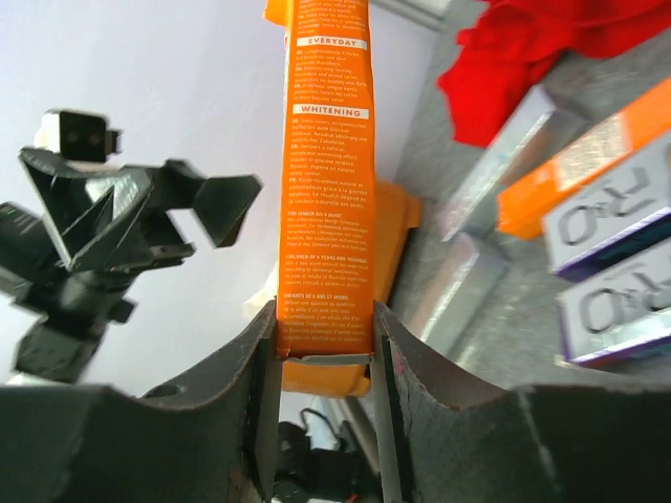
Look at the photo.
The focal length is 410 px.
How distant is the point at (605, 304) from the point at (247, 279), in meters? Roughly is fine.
That's roughly 0.67 meters.
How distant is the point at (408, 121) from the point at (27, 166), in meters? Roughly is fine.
That's roughly 0.69 meters.
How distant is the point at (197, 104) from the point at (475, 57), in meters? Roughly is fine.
That's roughly 0.50 meters.
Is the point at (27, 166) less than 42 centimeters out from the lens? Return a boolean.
true
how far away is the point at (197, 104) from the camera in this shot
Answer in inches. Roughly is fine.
Roughly 30 inches from the viewpoint.
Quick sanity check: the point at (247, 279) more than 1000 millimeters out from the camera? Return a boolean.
false
